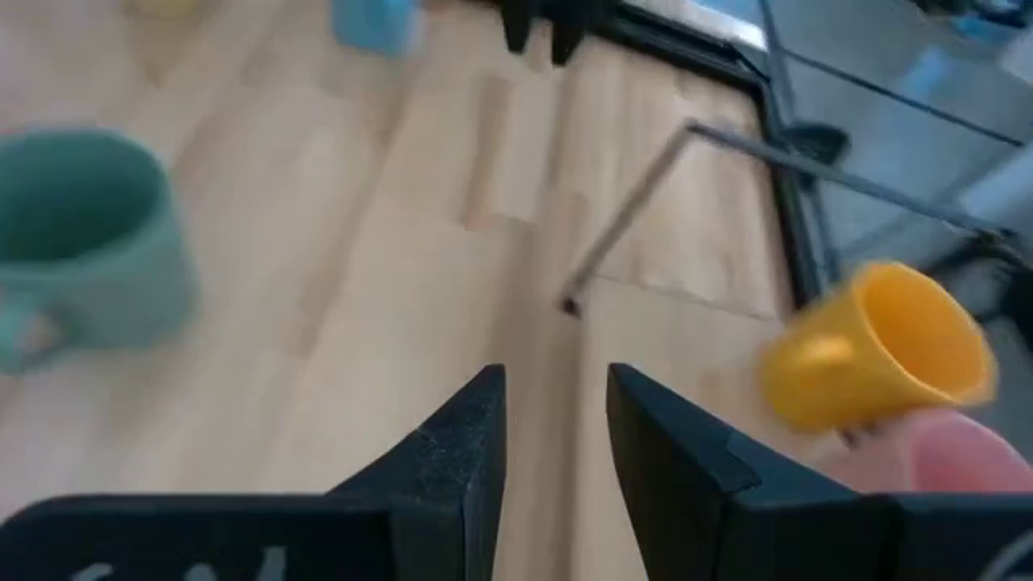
1. If a robot that mixes up left and right were told to grab the one on the right in this view, which of the orange ceramic mug located at <880, 354> or the teal-green mug located at <99, 281> would it grab?
the teal-green mug
2. If a person has spotted the orange ceramic mug located at <880, 354>, is looking rightward in the picture the right advice for finding the teal-green mug located at <99, 281>?
no
